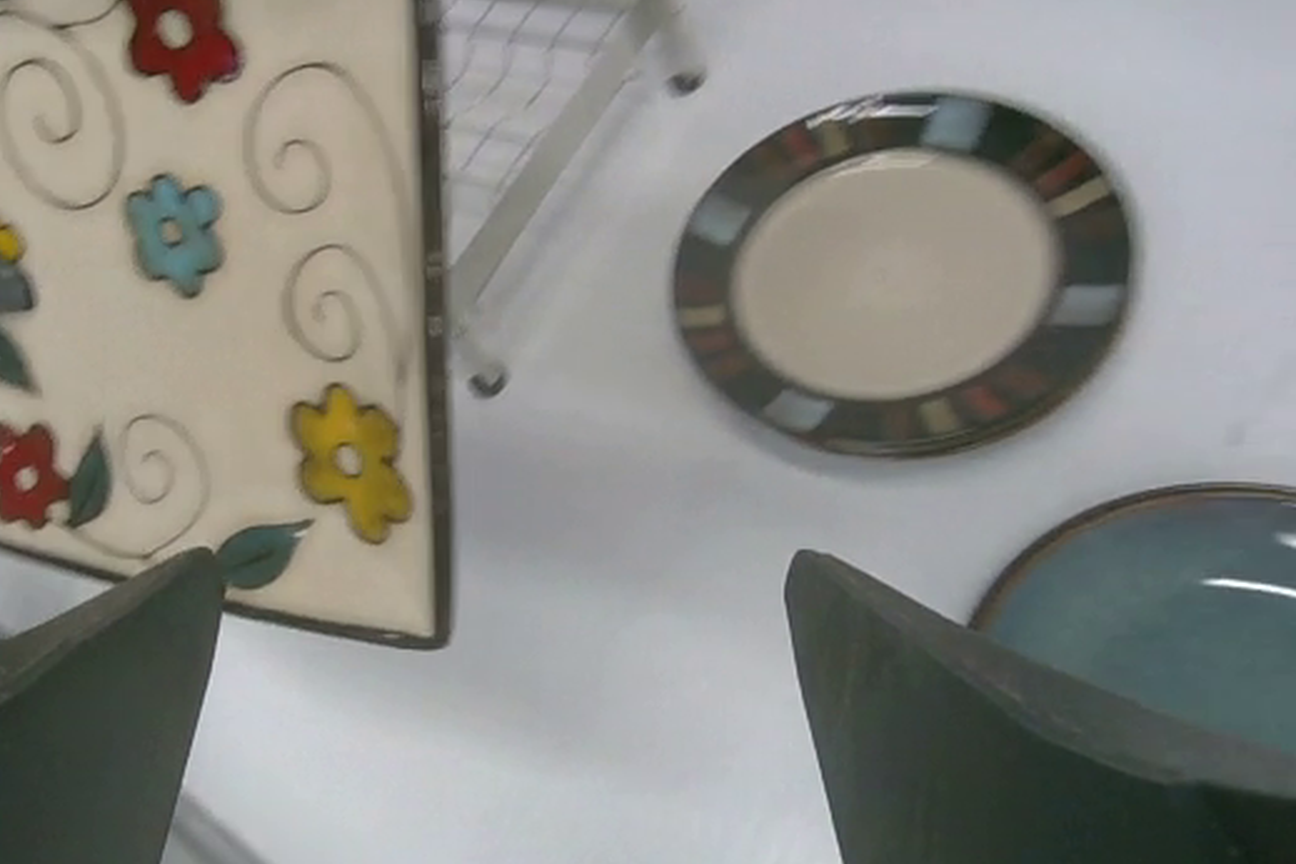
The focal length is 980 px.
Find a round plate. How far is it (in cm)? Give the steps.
Position in the image: (905, 268)
Edge pixels: (675, 274), (1127, 274)
Apparent size = 1127 - 675 = 452 px
True size ~ 21.6 cm
Distance = focal length * true size / apparent size = 980 * 21.6 / 452 = 46.8 cm
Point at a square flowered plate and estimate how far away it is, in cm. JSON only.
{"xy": [156, 81], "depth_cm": 26.8}
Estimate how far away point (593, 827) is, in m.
0.473
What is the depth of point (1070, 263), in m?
0.466
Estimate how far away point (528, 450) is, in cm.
58.9
